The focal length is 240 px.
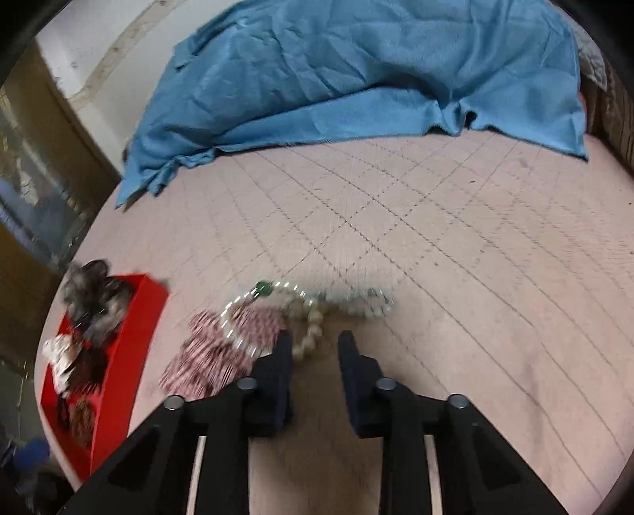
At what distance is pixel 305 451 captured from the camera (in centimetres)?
11.1

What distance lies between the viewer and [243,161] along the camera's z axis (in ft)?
1.108

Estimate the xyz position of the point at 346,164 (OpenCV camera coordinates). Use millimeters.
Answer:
(36, -119, 245)

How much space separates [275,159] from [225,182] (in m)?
0.077

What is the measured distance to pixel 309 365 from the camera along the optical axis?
0.466 feet

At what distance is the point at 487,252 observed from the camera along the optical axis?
142 mm

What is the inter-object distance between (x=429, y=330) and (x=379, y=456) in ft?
0.257

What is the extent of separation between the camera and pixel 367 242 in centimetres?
18.0

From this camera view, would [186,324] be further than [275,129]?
No

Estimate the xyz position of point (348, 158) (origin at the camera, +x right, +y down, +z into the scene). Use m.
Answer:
(0.040, -0.131, 0.251)

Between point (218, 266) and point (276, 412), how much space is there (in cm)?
17.2

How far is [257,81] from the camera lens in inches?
11.01

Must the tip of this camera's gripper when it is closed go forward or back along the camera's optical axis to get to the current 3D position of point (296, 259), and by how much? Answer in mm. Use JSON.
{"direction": "forward", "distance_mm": 62}

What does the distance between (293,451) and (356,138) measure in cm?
32.7

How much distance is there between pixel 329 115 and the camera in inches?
11.58

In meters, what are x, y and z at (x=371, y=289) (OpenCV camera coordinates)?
(0.039, 0.010, 0.158)

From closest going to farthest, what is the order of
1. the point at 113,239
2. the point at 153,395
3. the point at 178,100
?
1. the point at 153,395
2. the point at 178,100
3. the point at 113,239

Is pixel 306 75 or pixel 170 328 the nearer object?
pixel 170 328

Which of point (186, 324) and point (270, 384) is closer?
point (270, 384)

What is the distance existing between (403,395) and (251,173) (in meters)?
0.311

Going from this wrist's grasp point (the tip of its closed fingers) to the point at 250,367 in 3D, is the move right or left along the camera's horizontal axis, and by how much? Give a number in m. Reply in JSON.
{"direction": "left", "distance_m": 0.037}

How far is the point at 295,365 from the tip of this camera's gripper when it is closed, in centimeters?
2.9

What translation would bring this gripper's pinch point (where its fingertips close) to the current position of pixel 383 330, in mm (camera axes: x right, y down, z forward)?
(42, -2, 12)

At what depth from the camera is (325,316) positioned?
158mm

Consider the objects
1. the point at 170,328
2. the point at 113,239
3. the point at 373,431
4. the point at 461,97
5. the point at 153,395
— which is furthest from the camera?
the point at 113,239

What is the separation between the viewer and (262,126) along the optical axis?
0.339 metres

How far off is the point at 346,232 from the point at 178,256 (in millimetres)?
189
